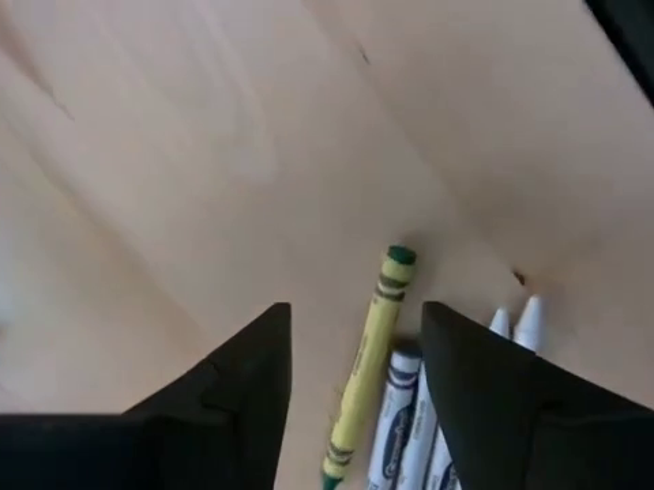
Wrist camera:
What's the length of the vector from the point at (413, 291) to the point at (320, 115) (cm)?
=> 6.1
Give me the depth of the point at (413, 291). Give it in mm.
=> 138
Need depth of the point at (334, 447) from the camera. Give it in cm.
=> 15.3
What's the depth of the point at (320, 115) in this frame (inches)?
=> 5.0
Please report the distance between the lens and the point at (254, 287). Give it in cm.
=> 14.3
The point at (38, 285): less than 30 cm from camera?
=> yes
